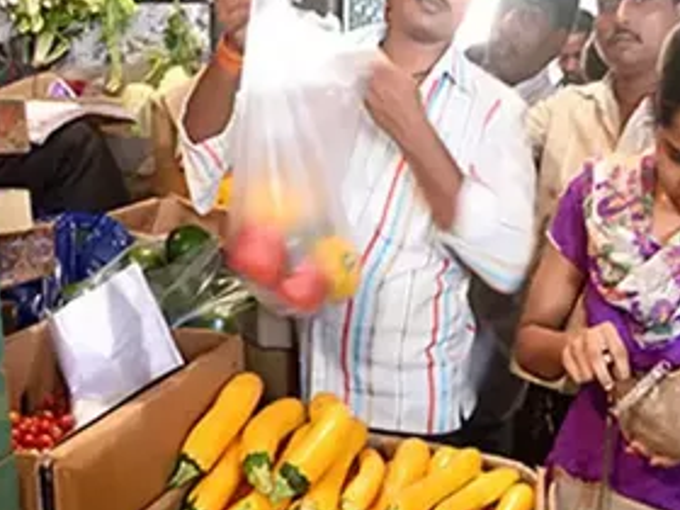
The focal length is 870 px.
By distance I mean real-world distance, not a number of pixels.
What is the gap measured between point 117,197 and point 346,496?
4.64 feet

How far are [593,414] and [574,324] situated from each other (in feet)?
0.44

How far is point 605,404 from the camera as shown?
1.21 meters

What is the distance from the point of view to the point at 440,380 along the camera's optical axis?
1.43 m

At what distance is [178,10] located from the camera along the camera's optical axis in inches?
116

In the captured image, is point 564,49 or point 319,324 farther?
point 564,49

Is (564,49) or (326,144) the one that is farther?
(564,49)

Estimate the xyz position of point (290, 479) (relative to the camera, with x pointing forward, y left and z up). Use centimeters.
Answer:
(122, 7, -31)

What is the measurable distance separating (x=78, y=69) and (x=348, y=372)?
5.89 feet

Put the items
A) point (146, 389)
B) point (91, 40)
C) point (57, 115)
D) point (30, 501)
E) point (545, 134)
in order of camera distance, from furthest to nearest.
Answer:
1. point (91, 40)
2. point (57, 115)
3. point (545, 134)
4. point (146, 389)
5. point (30, 501)

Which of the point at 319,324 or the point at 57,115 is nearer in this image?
the point at 319,324

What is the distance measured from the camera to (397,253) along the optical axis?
4.42 ft

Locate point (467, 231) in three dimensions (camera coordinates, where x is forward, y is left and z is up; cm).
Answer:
(129, -19, 3)

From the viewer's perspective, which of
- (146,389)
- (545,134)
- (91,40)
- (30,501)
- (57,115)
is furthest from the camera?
(91,40)

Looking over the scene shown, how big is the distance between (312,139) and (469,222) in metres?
0.26

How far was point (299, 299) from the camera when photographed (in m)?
1.32

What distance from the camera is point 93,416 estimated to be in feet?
4.14

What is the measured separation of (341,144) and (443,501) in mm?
529

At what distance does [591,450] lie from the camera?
122cm

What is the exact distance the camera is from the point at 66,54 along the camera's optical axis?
276cm

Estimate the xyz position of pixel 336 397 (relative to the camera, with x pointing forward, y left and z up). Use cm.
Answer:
(143, 0, -23)

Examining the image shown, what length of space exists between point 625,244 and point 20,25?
6.37 ft

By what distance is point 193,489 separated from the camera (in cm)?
126
